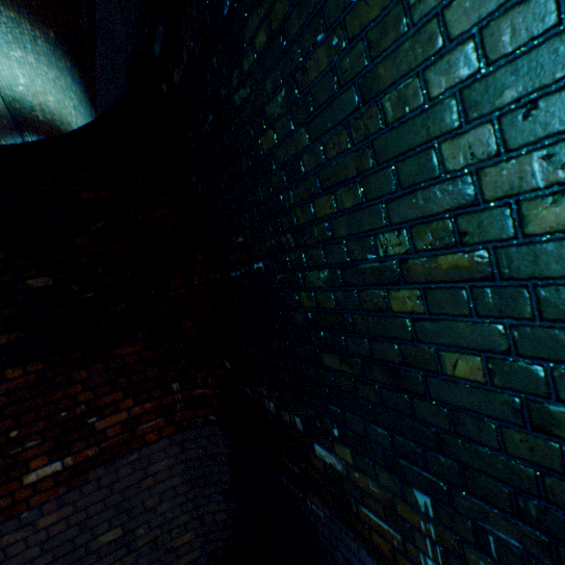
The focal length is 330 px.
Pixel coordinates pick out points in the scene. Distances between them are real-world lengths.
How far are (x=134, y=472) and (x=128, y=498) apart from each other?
0.22 m

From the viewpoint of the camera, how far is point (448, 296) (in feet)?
3.08

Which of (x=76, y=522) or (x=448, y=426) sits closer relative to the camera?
(x=448, y=426)

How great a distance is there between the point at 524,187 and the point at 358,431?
1.14 m

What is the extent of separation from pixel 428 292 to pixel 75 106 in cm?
1013

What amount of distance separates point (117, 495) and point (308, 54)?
11.6 ft

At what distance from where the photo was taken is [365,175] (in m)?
1.07

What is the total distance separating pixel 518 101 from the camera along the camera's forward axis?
2.26 ft

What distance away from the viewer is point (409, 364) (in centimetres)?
113

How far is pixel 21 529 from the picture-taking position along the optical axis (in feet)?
8.46

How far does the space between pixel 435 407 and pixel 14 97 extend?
12.6 meters

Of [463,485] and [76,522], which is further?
[76,522]

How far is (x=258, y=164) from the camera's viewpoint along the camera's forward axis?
162cm

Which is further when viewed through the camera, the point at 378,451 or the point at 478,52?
the point at 378,451

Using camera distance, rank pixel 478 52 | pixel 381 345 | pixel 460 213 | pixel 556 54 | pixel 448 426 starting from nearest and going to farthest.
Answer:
pixel 556 54 → pixel 478 52 → pixel 460 213 → pixel 448 426 → pixel 381 345

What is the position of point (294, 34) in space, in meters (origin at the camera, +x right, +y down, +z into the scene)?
(0.04, -0.90, 1.18)

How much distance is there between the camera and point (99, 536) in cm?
284

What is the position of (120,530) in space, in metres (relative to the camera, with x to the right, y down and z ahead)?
(-1.42, 2.15, 2.92)

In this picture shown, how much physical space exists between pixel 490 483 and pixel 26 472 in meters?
3.21

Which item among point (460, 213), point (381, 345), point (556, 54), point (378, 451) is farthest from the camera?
point (378, 451)

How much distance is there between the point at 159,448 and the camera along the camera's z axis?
3.08m

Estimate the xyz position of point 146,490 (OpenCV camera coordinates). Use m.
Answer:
(-1.24, 1.88, 3.03)

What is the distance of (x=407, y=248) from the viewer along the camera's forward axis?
1.01 meters
